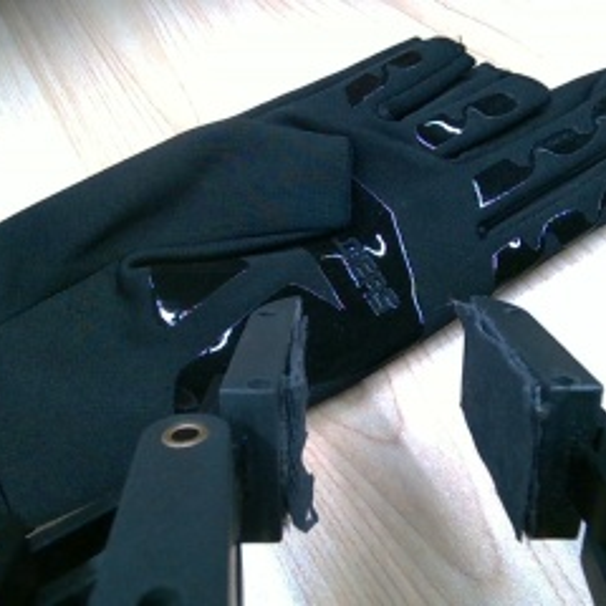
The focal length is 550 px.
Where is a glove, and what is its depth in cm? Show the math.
Pixel: (372, 195)
Edges: (242, 116), (358, 376)
Size in pixels = √((358 − 242)² + (376 − 116)²) = 285 px
Real size ≈ 8.2 cm
Distance = focal length × real size / size in pixels = 550 × 8.2 / 285 = 15.8 cm
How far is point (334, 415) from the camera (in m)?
0.139
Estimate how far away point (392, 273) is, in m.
0.146
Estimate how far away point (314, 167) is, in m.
0.153
